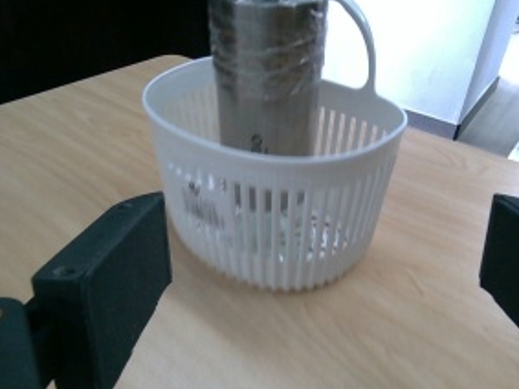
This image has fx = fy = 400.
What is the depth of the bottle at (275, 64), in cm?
20.0
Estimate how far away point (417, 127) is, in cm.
186.3
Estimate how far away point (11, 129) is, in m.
0.400
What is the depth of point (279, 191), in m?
0.196
